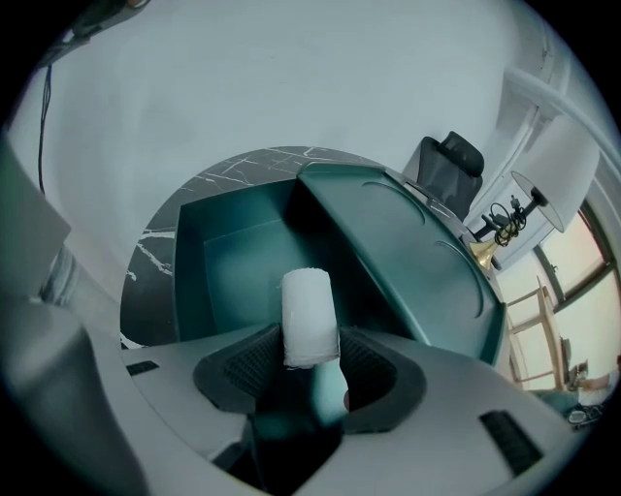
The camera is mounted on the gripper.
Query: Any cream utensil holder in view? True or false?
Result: False.
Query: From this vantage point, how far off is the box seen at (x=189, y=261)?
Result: 9.9 centimeters.
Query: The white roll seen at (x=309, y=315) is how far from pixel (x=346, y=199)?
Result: 10.7 centimeters.
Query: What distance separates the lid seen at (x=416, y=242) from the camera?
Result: 11.6 centimeters.
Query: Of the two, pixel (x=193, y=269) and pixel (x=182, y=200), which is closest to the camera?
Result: Pixel (x=193, y=269).
